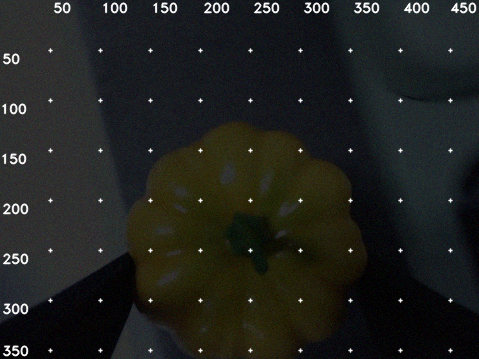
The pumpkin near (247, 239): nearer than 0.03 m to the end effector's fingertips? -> No
